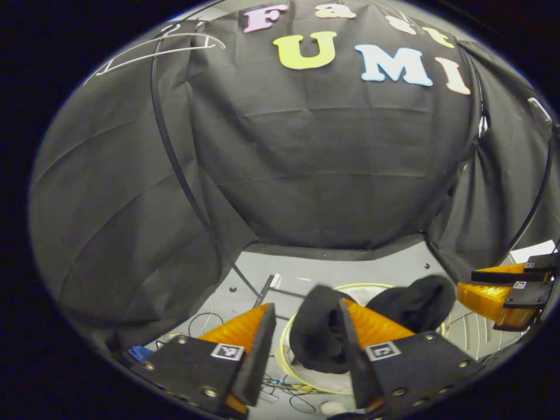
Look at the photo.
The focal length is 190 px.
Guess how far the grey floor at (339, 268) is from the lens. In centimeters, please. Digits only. 95.0
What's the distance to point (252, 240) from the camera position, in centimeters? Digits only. 128.9
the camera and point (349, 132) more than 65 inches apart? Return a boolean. false
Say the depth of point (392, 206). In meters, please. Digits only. 0.852
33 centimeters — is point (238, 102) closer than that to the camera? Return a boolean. false
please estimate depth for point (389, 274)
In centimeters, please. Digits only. 82.4
